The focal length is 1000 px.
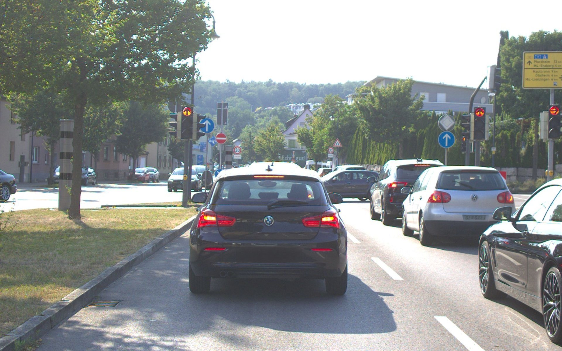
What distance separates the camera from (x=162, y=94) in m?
22.8

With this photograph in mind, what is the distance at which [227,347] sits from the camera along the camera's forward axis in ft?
26.9

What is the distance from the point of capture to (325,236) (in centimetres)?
1060

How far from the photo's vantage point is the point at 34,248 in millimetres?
15546

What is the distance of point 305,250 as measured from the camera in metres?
10.5

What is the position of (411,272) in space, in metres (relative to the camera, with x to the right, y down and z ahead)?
(1.85, 1.40, 14.05)

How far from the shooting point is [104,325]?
9158mm

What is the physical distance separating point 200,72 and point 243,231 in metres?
12.4

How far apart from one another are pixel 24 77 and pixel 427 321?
5596mm

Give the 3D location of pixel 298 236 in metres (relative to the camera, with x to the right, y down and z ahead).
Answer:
(0.20, 0.68, 10.59)

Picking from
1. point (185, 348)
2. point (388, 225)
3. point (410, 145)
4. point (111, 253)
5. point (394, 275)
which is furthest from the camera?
point (410, 145)

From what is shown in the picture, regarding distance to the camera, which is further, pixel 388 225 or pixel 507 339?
pixel 388 225

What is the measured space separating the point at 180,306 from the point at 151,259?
15.0 ft

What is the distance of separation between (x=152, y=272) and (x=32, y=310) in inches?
170

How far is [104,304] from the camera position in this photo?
420 inches

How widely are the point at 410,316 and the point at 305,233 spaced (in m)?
1.47

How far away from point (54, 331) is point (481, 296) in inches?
201

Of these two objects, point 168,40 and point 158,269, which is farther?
point 168,40

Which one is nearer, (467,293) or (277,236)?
(277,236)

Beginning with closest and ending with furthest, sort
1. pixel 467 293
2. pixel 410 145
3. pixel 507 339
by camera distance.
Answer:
pixel 507 339
pixel 467 293
pixel 410 145

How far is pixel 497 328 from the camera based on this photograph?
9282 millimetres

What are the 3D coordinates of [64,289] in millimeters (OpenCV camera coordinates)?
(-2310, 1258, 10800)

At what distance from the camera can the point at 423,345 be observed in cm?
844
